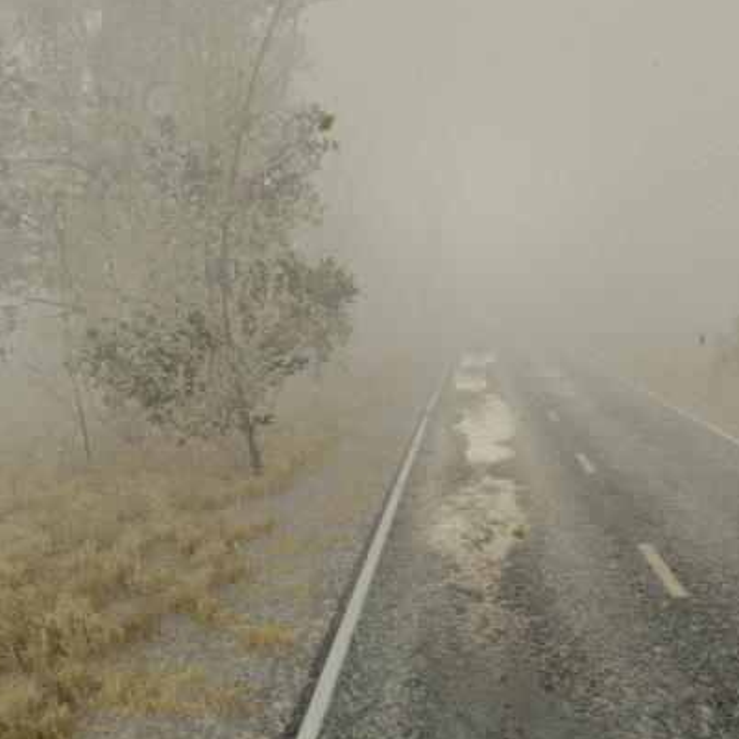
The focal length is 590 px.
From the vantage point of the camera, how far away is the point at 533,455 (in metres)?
13.0

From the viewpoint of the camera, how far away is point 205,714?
5123 millimetres

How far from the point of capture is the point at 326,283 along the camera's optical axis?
13193 mm

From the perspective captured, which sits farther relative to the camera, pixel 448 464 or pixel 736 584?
pixel 448 464

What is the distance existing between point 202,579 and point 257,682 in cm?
194

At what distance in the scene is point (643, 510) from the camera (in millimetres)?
9407

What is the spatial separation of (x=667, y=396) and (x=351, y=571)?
17.0m

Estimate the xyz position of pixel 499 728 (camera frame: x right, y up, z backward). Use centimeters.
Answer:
(106, -294, -460)

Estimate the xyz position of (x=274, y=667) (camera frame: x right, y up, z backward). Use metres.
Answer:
(-1.00, -3.15, -5.83)

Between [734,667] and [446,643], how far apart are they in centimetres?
255

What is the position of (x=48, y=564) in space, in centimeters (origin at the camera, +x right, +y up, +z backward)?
(-469, -286, -803)

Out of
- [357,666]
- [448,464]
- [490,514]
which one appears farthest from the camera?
[448,464]

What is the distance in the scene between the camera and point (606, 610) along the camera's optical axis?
639 cm

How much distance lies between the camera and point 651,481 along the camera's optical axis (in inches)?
431

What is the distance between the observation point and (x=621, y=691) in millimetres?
5015

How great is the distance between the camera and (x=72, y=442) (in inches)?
624

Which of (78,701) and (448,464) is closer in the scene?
(78,701)

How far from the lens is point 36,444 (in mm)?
15587

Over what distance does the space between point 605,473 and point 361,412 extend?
9.09 m

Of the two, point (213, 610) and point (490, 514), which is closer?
point (213, 610)

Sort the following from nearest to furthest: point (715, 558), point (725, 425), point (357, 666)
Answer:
point (357, 666), point (715, 558), point (725, 425)

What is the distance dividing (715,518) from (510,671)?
534 cm
